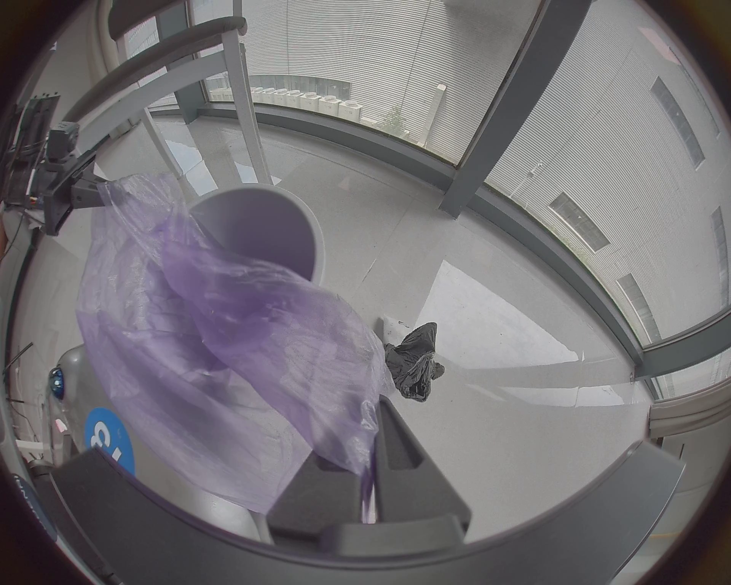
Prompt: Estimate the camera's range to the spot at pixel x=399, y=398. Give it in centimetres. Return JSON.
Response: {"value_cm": 36}

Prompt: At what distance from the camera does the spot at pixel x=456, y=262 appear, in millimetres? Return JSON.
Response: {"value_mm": 475}

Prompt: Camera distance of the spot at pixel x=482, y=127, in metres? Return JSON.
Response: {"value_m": 0.37}

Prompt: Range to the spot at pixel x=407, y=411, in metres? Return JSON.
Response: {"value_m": 0.35}

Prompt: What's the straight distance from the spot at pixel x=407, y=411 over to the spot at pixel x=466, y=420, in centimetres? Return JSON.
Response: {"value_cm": 14}

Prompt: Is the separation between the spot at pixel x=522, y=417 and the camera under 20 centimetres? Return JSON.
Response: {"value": false}

